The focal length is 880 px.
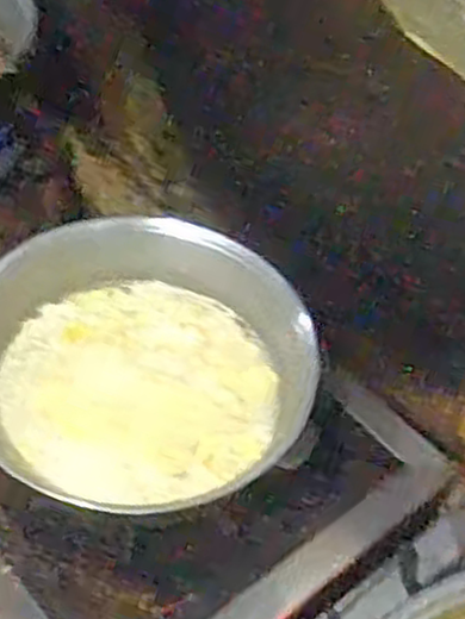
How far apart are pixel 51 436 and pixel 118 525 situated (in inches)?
5.59

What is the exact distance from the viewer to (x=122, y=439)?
112.9 cm

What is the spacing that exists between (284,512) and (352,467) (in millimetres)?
114

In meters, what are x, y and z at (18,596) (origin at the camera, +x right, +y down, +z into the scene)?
(-0.277, 0.372, 1.101)

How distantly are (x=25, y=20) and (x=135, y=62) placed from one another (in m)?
0.200

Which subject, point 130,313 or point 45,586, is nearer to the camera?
point 45,586

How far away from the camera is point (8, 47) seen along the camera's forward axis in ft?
5.019

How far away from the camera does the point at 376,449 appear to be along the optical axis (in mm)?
1208

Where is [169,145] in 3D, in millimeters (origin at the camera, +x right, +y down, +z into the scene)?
(-113, -286, 1566)

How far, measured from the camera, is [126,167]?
1588 mm

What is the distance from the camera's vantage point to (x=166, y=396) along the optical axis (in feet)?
3.855

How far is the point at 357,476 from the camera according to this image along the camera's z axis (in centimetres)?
119.0

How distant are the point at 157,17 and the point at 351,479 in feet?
2.802

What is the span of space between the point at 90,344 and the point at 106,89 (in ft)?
1.903

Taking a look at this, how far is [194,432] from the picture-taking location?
1.148 meters

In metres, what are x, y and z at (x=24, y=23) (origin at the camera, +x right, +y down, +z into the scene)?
(-0.361, -0.493, 1.527)

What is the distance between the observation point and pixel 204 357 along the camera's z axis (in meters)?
1.219

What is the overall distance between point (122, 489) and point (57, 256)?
0.322 m

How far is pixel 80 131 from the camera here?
1.591 m
